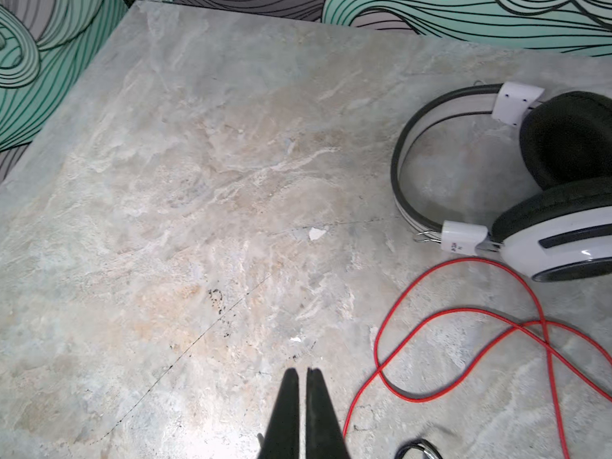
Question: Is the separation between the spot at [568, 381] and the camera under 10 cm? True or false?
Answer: false

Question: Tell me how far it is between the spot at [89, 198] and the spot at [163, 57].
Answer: 27.0 cm

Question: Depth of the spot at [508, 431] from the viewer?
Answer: 24.0 cm

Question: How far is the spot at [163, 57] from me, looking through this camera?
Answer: 49.3 cm

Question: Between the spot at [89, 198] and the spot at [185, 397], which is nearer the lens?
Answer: the spot at [185, 397]

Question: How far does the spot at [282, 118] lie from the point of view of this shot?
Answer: 39.4 cm

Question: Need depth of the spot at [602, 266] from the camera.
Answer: 21.1 cm

